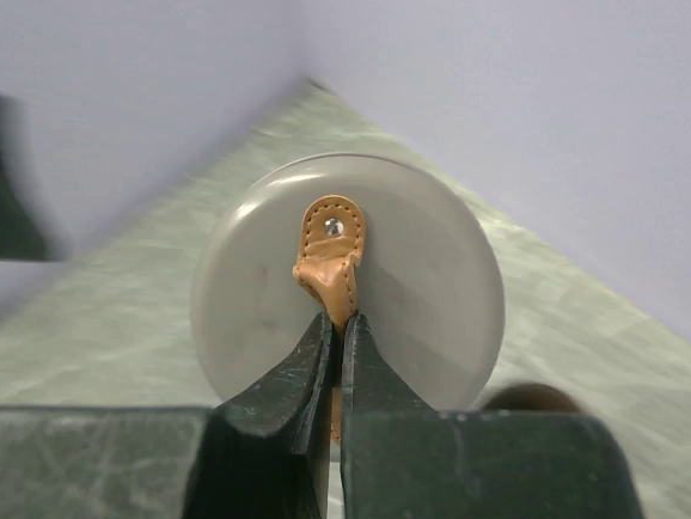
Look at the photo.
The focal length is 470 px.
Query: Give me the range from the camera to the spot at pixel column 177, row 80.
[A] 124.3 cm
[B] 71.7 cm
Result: B
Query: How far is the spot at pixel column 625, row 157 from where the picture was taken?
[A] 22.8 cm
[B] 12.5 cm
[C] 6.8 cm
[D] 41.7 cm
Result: D
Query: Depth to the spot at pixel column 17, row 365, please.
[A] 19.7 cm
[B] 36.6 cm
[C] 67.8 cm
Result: C
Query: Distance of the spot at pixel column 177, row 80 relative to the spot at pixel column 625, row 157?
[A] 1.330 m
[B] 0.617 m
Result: B
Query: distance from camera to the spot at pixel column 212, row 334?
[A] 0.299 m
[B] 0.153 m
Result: B
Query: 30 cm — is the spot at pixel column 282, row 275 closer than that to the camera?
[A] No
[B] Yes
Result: B
